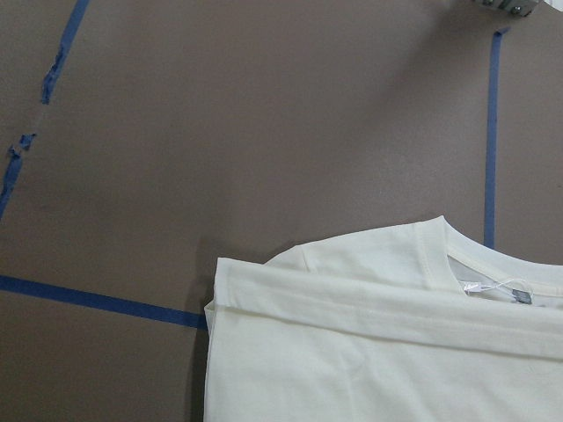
For the log: distance between pixel (405, 228) and pixel (226, 98), in centimeters? Answer in a sentence.
Answer: A straight line from pixel (405, 228) to pixel (226, 98) would be 19.1cm long.
For the log: distance between pixel (363, 172) and pixel (252, 218), in centimeters? Answer in a sentence.
Answer: A straight line from pixel (363, 172) to pixel (252, 218) would be 10.7cm long.
For the log: distance between pixel (220, 167) and pixel (157, 195), in centimeters? Answer in a sentence.
Answer: A straight line from pixel (220, 167) to pixel (157, 195) would be 5.6cm long.
Can you tell how far pixel (226, 98) is from the camera, in centimeters? Answer in a sentence.
Answer: The distance from the camera to pixel (226, 98) is 35.7cm.
From where this photo was taken, how far away is pixel (503, 234), in centimeters? Answer in a sentence.
Answer: The distance from the camera to pixel (503, 234) is 36.7cm.
What's the depth to pixel (220, 167), in centimeters? Answer in a sentence.
Answer: Pixel (220, 167) appears at a camera distance of 33.9cm.
